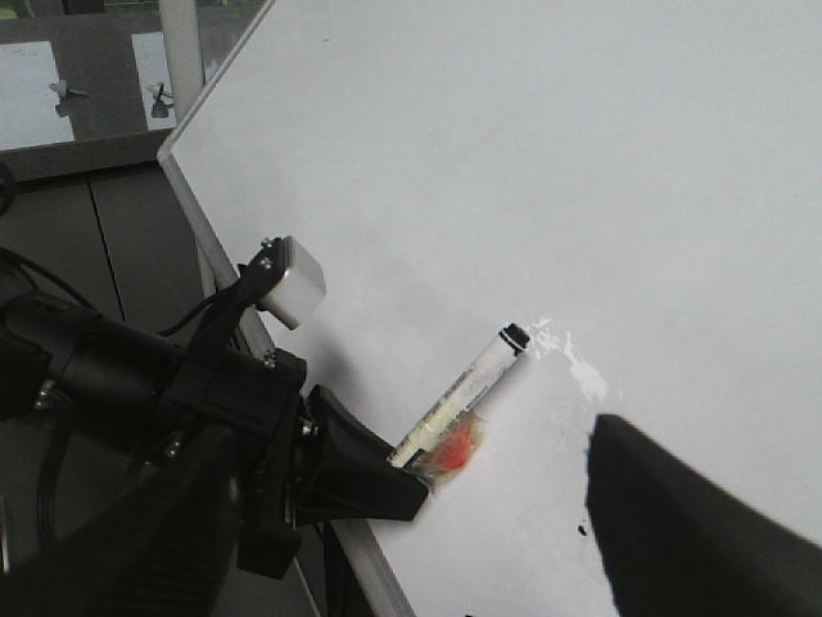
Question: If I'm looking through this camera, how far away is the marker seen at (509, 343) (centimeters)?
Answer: 32.6

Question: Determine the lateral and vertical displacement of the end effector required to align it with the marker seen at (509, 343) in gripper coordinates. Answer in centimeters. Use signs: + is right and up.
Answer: +5.1, -6.7

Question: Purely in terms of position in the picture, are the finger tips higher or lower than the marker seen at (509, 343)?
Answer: lower

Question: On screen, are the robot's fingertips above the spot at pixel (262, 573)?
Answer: yes

